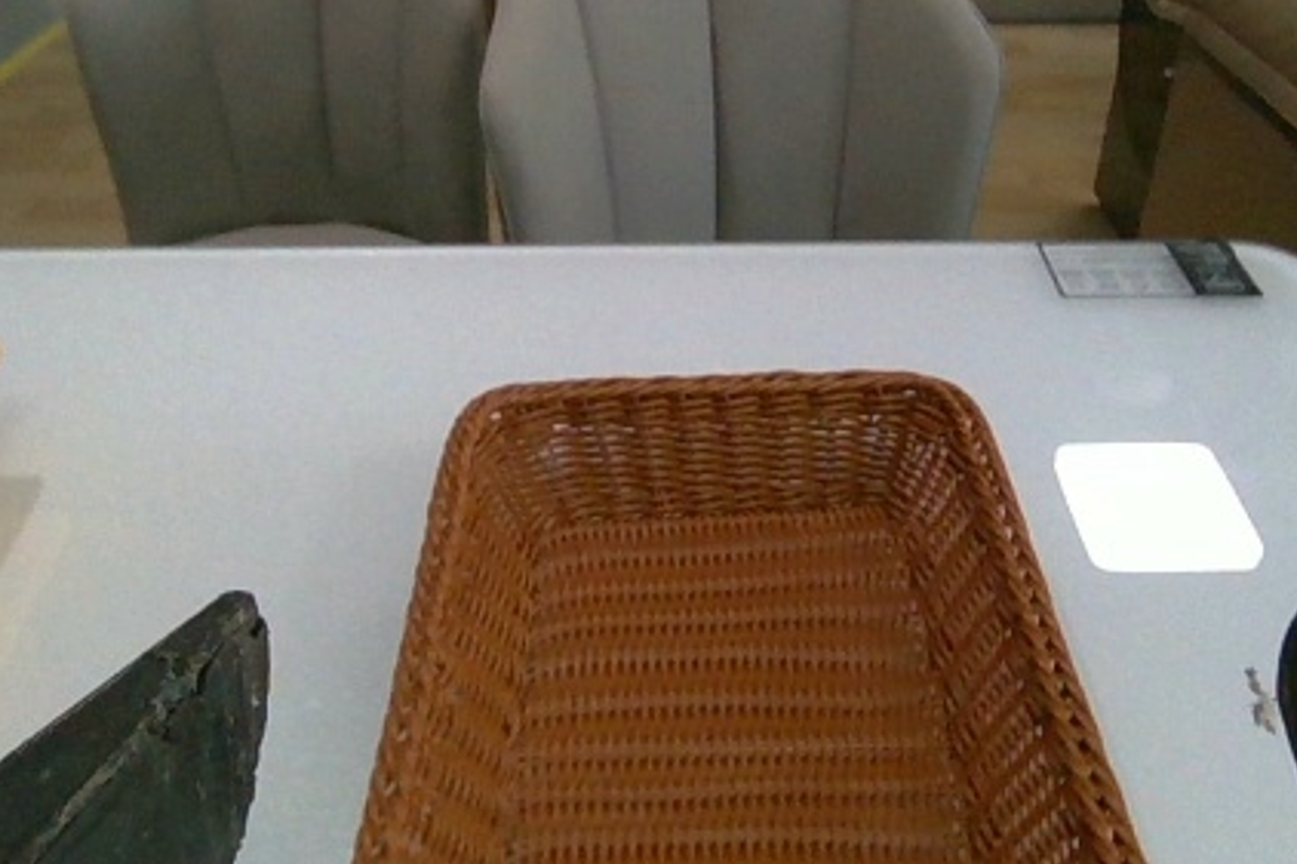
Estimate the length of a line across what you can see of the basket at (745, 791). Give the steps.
Physical size ≈ 24.2 cm
Edge pixels: (385, 727), (1092, 727)
Size in the image = 1092 − 385 = 707 px
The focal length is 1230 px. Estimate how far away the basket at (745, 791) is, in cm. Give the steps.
Distance = focal length × physical size ÷ size in the image = 1230 × 24.2 ÷ 707 = 42.1 cm
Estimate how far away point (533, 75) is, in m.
1.045
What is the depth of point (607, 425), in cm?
58.1
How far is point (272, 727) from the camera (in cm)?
50.7
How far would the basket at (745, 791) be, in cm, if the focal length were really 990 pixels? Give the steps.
Distance = focal length × physical size ÷ size in the image = 990 × 24.2 ÷ 707 = 33.9 cm
